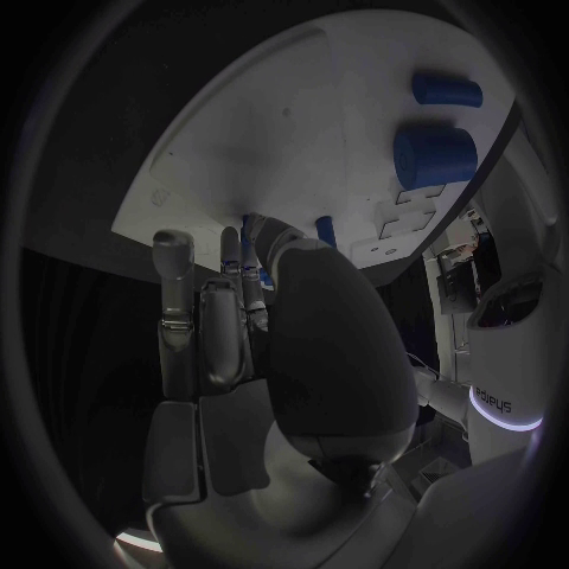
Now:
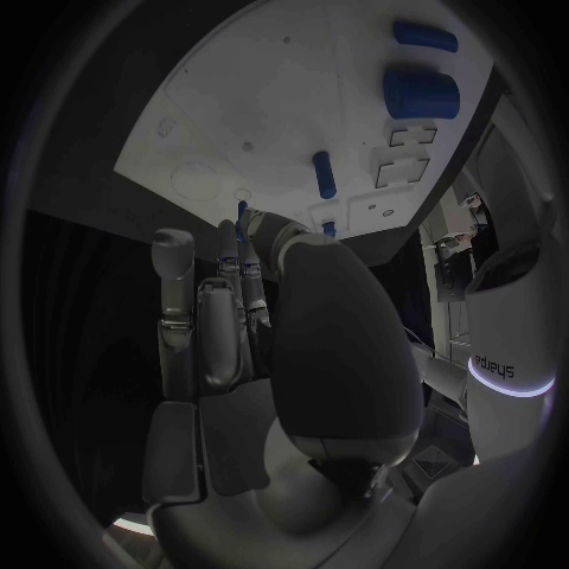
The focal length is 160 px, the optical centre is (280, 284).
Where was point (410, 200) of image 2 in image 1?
[413, 238]
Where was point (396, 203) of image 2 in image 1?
[399, 243]
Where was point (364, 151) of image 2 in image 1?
[368, 205]
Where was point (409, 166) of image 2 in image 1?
[414, 217]
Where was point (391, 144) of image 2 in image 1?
[398, 202]
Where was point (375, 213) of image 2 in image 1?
[377, 253]
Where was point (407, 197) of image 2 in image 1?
[410, 237]
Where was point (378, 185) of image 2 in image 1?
[382, 237]
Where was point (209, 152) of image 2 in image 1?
[207, 217]
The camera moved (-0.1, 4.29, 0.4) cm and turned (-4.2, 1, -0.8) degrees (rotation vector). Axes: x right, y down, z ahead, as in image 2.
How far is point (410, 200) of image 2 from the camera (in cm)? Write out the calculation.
Same point in image 1: (413, 238)
Lens distortion: too large to triangulate
Estimated depth ≈ 22.0 cm
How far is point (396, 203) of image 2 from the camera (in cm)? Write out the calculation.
Same point in image 1: (399, 243)
Lens distortion: too large to triangulate
Estimated depth ≈ 22.2 cm
